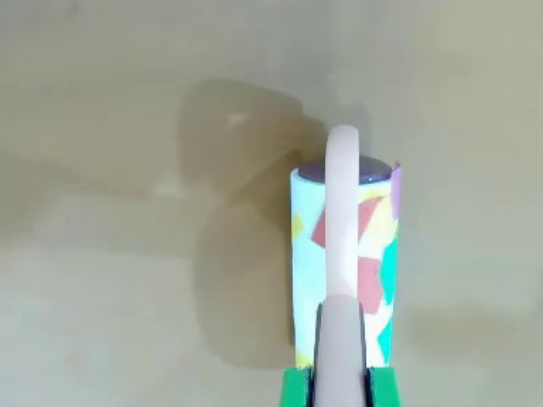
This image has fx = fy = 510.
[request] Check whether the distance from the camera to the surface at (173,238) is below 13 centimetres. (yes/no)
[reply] no
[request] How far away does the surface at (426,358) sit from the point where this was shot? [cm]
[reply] 30.5 centimetres
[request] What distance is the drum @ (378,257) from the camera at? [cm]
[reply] 19.8 centimetres
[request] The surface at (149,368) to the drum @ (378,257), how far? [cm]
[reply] 11.6 centimetres
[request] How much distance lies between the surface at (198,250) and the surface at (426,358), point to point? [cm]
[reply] 17.3 centimetres
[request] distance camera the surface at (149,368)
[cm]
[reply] 22.4 centimetres
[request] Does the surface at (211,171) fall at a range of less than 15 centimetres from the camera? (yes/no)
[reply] no
